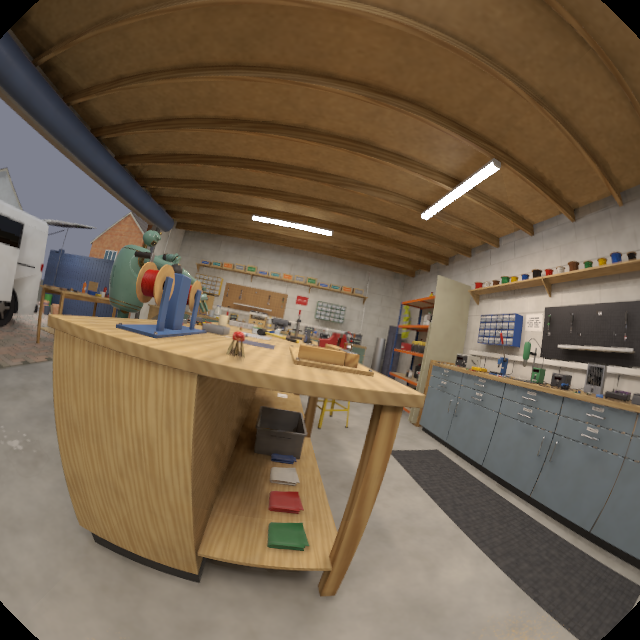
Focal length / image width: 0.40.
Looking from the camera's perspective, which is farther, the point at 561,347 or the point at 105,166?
the point at 105,166

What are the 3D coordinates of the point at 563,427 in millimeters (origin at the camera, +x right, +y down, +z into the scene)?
(1602, 707, 1035)

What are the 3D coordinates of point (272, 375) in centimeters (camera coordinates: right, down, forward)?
(-10.4, 12.1, 54.5)

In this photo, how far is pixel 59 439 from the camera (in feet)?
1.449

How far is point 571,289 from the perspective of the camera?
5.105 feet

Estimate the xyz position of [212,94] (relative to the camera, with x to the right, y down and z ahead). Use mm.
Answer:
(-827, -1734, 1307)

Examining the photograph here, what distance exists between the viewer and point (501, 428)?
160.3cm

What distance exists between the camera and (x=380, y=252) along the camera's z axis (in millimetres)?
4293

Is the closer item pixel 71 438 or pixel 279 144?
pixel 71 438

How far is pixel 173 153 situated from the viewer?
2099 millimetres

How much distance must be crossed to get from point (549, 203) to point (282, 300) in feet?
15.216

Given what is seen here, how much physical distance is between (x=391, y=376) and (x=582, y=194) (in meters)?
4.423

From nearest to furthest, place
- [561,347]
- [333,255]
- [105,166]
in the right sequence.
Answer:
[561,347]
[105,166]
[333,255]

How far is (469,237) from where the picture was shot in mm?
2944

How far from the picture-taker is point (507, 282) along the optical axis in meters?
2.360

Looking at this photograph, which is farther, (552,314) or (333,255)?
(333,255)

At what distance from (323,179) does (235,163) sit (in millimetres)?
933

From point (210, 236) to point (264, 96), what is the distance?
405.2 centimetres

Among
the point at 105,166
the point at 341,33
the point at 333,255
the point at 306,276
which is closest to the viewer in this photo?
the point at 341,33

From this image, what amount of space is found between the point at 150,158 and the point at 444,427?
442.0 centimetres

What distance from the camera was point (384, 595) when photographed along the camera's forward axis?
0.563m

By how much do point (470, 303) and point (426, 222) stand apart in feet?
4.197

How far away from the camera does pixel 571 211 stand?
57.37 inches
